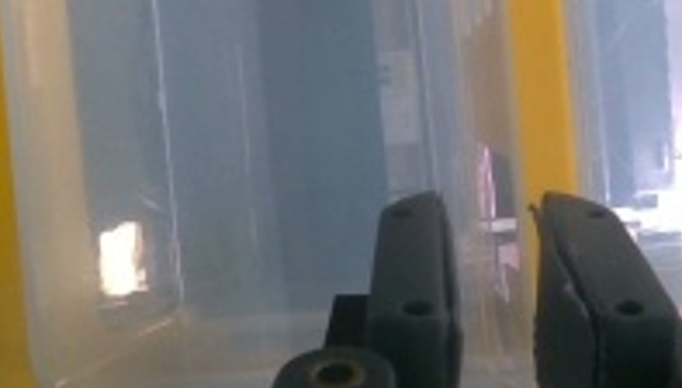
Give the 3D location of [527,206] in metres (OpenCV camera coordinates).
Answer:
(0.028, 0.002, 0.111)

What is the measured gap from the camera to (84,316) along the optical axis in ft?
0.43

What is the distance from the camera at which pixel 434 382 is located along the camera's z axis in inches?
3.00

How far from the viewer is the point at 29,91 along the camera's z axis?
14.1cm

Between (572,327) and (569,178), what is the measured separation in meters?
0.04

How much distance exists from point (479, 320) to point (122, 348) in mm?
63

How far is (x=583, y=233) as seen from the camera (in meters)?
0.09

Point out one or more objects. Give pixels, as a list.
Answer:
- bottom-row drawer (219,143)

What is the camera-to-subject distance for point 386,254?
8.9 cm

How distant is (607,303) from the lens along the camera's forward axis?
2.88 inches

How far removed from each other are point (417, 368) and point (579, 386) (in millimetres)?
17

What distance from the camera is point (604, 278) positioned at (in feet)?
0.26

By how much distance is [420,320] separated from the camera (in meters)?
0.08

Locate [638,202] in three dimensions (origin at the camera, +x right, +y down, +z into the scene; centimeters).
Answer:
(7.7, 0.2, 18.8)
